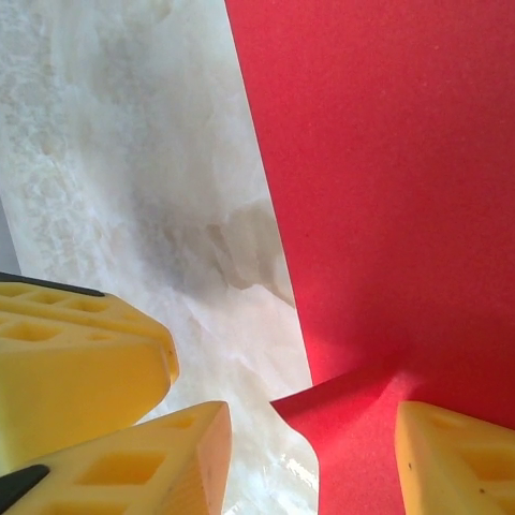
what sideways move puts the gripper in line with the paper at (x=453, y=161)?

23 millimetres right

